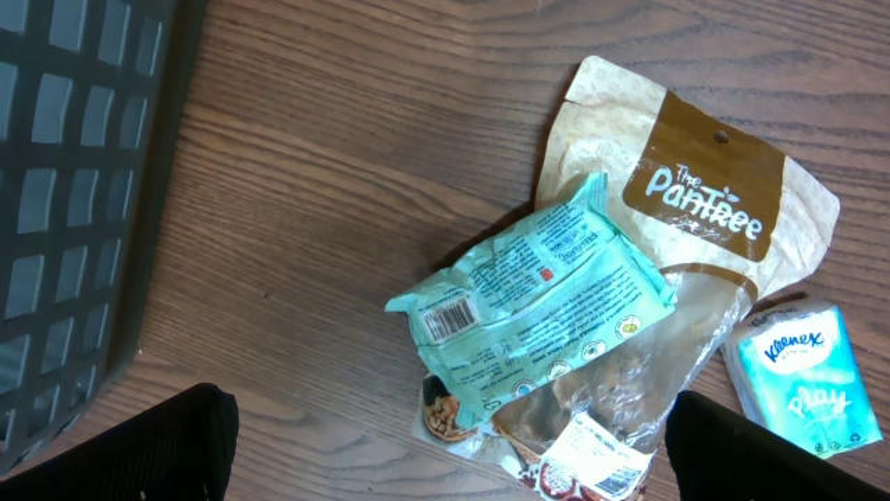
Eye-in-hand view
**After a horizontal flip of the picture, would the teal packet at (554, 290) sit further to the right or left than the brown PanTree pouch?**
Right.

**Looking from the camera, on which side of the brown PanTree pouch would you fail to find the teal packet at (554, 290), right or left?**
Right.

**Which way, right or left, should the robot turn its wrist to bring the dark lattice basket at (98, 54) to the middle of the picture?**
Left.

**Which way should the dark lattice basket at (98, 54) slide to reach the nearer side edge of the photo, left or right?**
Left.

